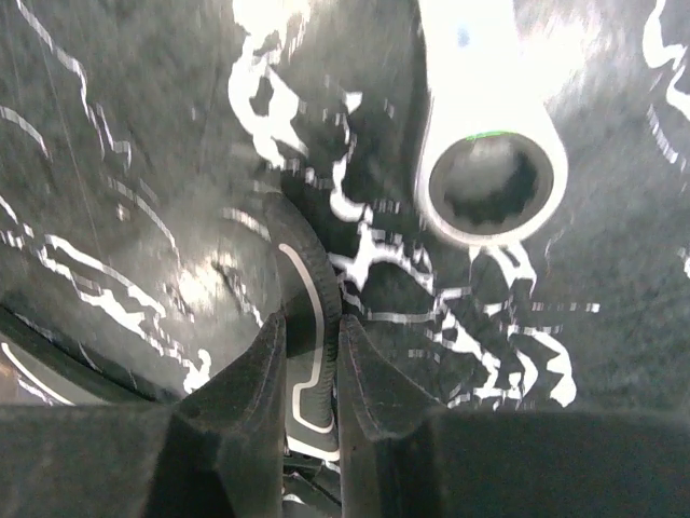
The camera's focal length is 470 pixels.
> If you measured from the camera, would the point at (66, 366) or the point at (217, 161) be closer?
point at (217, 161)
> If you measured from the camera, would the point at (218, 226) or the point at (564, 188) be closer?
point at (564, 188)
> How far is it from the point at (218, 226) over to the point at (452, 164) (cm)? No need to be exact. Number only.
7
